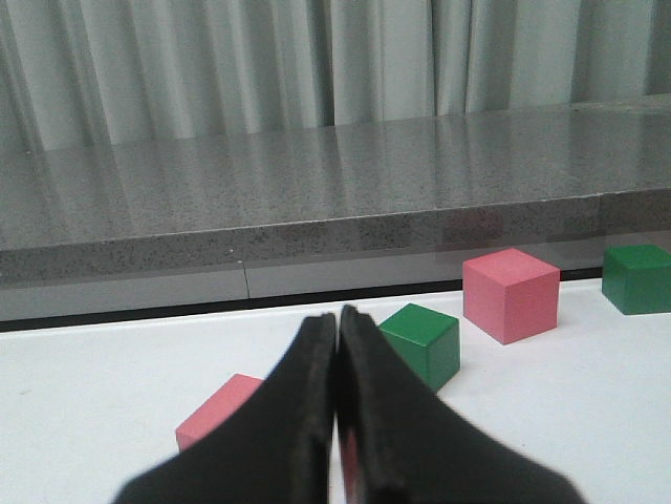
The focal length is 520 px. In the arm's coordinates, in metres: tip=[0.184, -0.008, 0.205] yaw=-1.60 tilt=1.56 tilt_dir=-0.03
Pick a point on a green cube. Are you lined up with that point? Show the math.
Green cube: at (420, 333)
Spot straight below the gripper: below the image
Error right in the image ≈ 0.065 m
Error up in the image ≈ 0.248 m
Image right, in the arm's axes = (cos(yaw), sin(yaw)) = (cos(-1.60), sin(-1.60)) = (-0.029, -1.000)
Image up, in the arm's axes = (-sin(yaw), cos(yaw)) = (1.000, -0.029)
Move = error right · image right + error up · image up = 0.065 · (-0.029, -1.000) + 0.248 · (1.000, -0.029) = (0.246, -0.072) m
Target = tip + move = (0.184, -0.008) + (0.246, -0.072) = (0.430, -0.080) m
Length of the move = √(0.246² + (-0.072)²) = 0.256 m
Lined up (within 0.02 m)? 0.256 ≥ 0.02, so no
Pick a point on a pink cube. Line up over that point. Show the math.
Pink cube: at (511, 288)
Spot straight below the gripper: below the image
Error right in the image ≈ 0.149 m
Error up in the image ≈ 0.297 m
Image right, in the arm's axes = (cos(yaw), sin(yaw)) = (cos(-1.60), sin(-1.60)) = (-0.029, -1.000)
Image up, in the arm's axes = (-sin(yaw), cos(yaw)) = (1.000, -0.029)
Move = error right · image right + error up · image up = 0.149 · (-0.029, -1.000) + 0.297 · (1.000, -0.029) = (0.293, -0.158) m
Target = tip + move = (0.184, -0.008) + (0.293, -0.158) = (0.477, -0.166) m
Length of the move = √(0.293² + (-0.158)²) = 0.333 m
Lined up before moving (within 0.02 m)? 0.333 ≥ 0.02, so no
